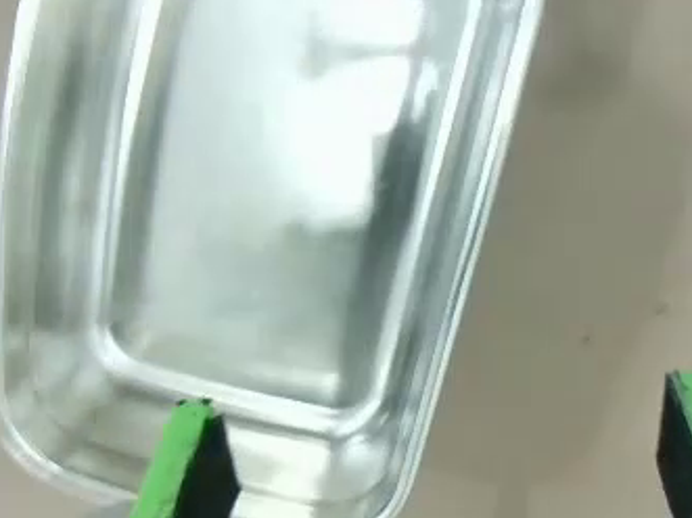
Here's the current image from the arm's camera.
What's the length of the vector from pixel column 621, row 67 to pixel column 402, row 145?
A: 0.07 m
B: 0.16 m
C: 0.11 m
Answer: A: 0.07 m
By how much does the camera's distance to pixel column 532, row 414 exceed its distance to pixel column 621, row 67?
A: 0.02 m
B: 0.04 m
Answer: B: 0.04 m
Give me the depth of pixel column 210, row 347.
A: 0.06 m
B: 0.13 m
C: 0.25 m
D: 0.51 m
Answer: C: 0.25 m
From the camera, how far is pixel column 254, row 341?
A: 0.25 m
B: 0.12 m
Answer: A: 0.25 m
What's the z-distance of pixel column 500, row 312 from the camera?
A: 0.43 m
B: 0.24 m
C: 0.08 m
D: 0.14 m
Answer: B: 0.24 m
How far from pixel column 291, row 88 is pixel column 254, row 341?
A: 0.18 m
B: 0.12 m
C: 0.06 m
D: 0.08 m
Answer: D: 0.08 m
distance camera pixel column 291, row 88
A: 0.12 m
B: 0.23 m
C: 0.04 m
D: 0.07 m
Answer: B: 0.23 m
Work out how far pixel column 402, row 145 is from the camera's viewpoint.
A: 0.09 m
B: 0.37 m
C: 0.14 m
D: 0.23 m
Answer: D: 0.23 m
